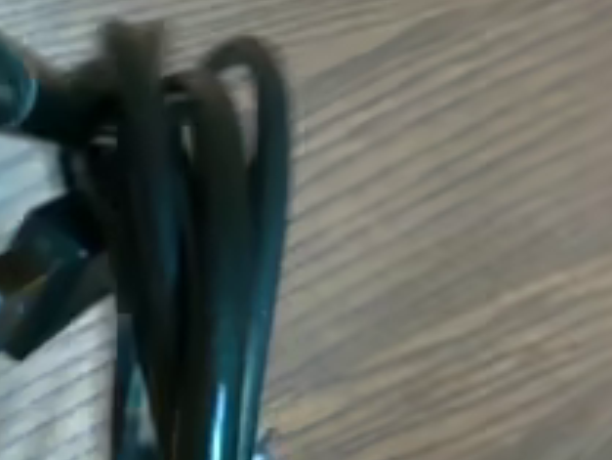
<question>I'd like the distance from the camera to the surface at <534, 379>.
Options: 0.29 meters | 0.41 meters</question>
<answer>0.41 meters</answer>
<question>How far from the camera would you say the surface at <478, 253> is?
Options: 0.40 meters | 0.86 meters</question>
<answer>0.40 meters</answer>
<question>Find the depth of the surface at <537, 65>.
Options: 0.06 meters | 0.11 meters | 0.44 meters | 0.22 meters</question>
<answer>0.44 meters</answer>
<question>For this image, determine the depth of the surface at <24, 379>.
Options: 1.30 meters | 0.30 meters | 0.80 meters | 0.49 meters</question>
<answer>0.30 meters</answer>
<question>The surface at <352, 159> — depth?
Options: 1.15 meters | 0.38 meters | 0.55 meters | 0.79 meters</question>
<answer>0.38 meters</answer>
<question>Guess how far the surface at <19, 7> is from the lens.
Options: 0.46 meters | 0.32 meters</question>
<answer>0.32 meters</answer>
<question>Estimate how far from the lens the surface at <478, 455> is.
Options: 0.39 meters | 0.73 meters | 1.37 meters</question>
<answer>0.39 meters</answer>
